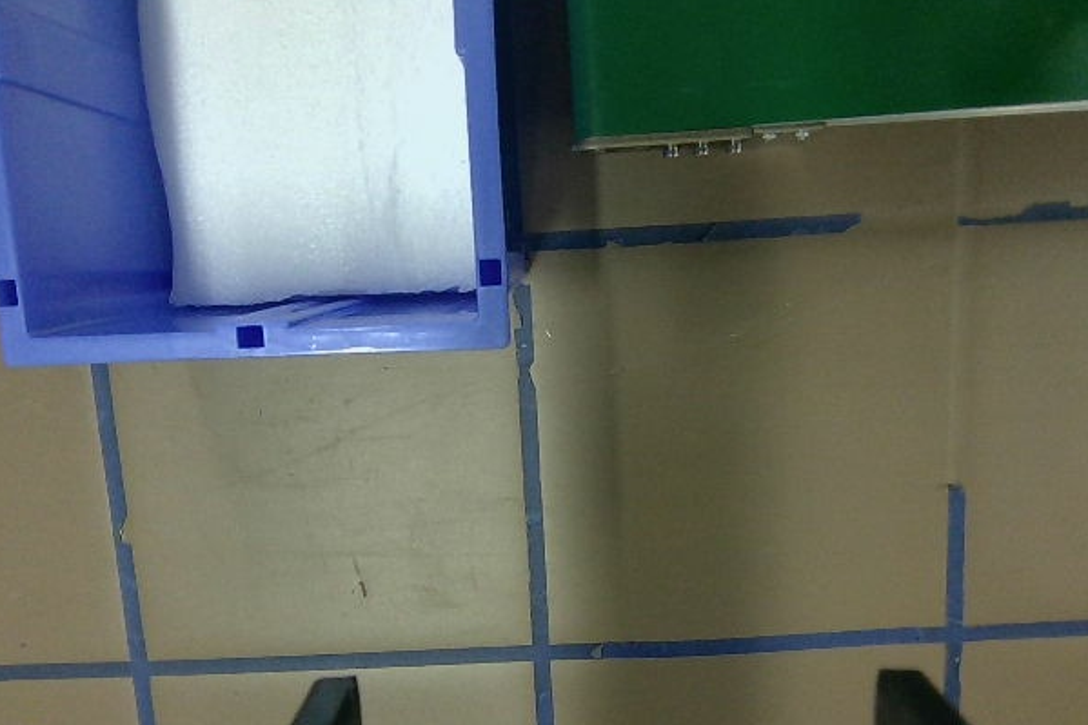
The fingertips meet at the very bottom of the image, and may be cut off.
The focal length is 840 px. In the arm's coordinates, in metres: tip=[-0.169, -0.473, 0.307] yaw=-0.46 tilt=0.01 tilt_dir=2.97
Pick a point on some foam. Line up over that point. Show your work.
Foam: at (306, 73)
Where the gripper would land: (579, 429)
Error right in the image ≈ -0.132 m
Error up in the image ≈ 0.188 m
Image right, in the arm's axes = (cos(yaw), sin(yaw)) = (cos(-0.46), sin(-0.46)) = (0.896, -0.444)
Image up, in the arm's axes = (-sin(yaw), cos(yaw)) = (0.444, 0.896)
Move = error right · image right + error up · image up = -0.132 · (0.896, -0.444) + 0.188 · (0.444, 0.896) = (-0.035, 0.227) m
Goal = tip + move = (-0.169, -0.473) + (-0.035, 0.227) = (-0.204, -0.246) m
Distance to move = √((-0.035)² + 0.227²) = 0.230 m
Already lined up (within 0.02 m)? 0.230 ≥ 0.02, so no
